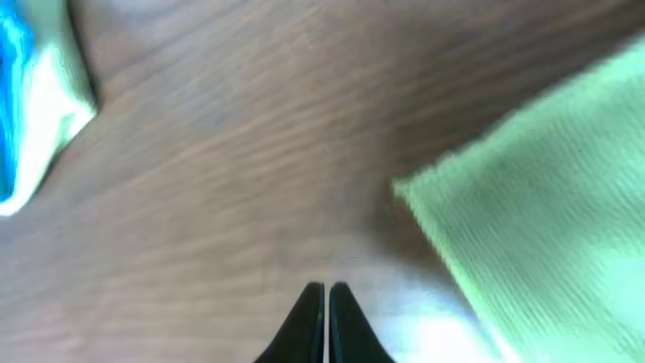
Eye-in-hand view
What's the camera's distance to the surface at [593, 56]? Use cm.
10.0
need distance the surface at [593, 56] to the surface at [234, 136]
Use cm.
14.6
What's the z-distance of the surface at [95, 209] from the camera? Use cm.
22.7
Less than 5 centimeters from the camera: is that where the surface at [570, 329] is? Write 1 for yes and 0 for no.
0
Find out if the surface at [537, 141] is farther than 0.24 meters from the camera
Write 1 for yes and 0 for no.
0
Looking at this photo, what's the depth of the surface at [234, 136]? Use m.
0.167
